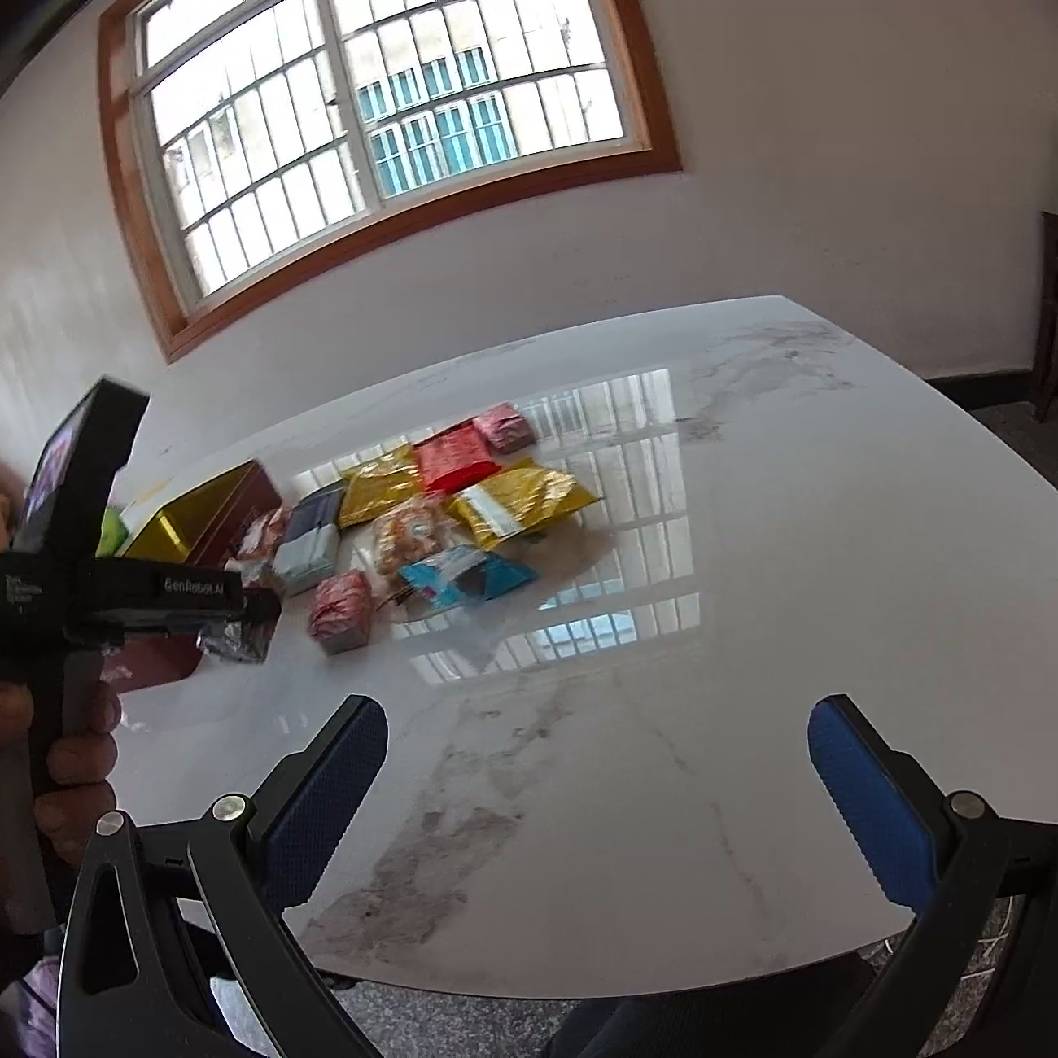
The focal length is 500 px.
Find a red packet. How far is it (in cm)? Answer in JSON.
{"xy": [452, 461], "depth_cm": 35.9}
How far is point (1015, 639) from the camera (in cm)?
16.0
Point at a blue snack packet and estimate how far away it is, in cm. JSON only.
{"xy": [461, 574], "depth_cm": 23.4}
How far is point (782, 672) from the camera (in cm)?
18.4
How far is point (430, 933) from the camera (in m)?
0.13
